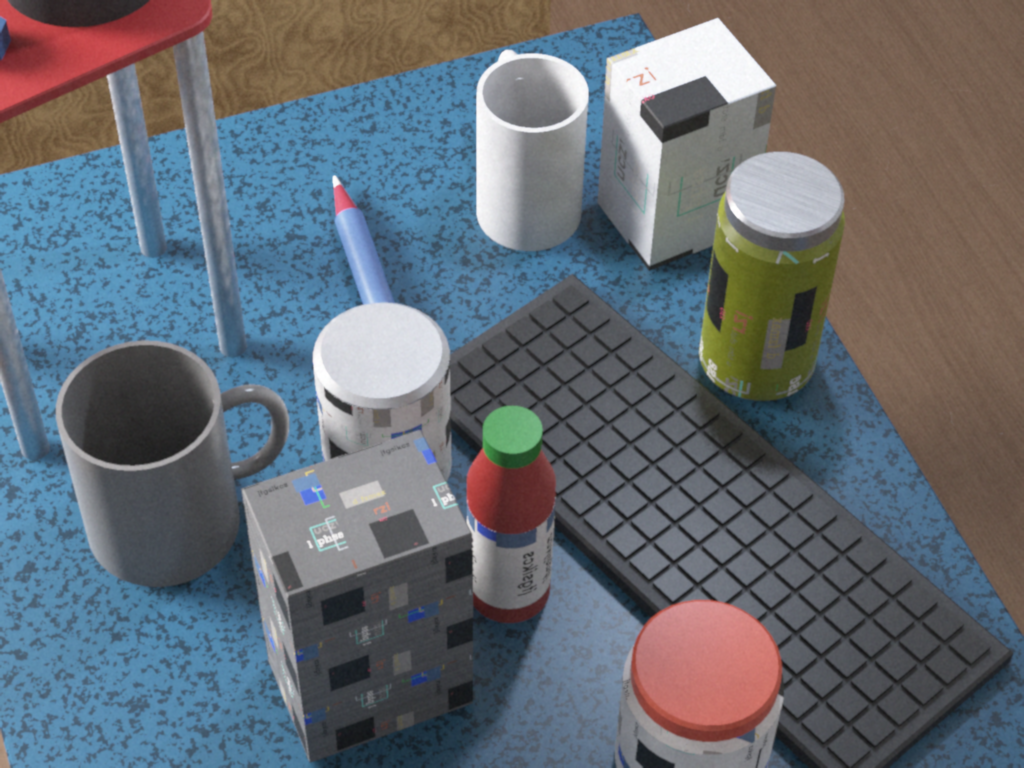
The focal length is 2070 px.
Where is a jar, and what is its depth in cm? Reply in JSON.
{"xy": [700, 690], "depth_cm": 100.3}
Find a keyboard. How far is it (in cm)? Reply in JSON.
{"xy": [725, 527], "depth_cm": 116.9}
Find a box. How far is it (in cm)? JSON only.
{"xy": [364, 592], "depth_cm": 98.4}
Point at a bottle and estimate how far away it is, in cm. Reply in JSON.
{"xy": [511, 517], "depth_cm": 106.3}
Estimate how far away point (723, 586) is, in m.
1.14
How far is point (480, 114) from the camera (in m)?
1.25
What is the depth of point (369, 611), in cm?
99.8
